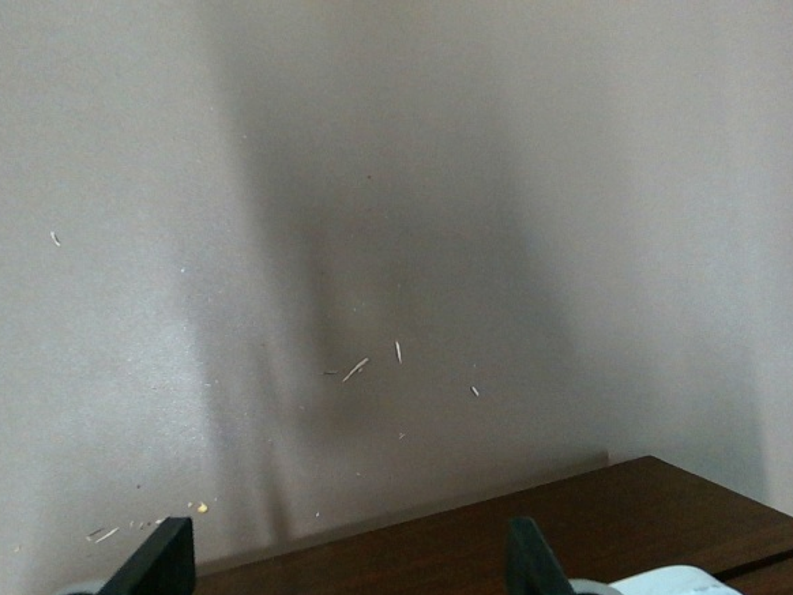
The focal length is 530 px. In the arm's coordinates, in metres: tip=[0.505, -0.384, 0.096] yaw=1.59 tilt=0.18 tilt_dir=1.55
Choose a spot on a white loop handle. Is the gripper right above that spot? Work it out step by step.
White loop handle: at (671, 592)
Going straight down, the gripper lands at: (323, 437)
Gap right in the picture: about 0.089 m
Gap up in the picture: about -0.013 m
Picture right, in the arm's axes = (cos(yaw), sin(yaw)) = (cos(1.59), sin(1.59)) = (-0.019, 1.000)
Picture up, in the arm's axes = (-sin(yaw), cos(yaw)) = (-1.000, -0.019)
Move = gap right * picture right + gap up * picture up = 0.089 * (-0.019, 1.000) + (-0.013) * (-1.000, -0.019) = (0.011, 0.089) m
Goal = tip + move = (0.505, -0.384) + (0.011, 0.089) = (0.516, -0.295) m
Length of the move = sqrt(0.011^2 + 0.089^2) = 0.090 m
Lined up (within 0.02 m)? 0.090 >= 0.02, so no
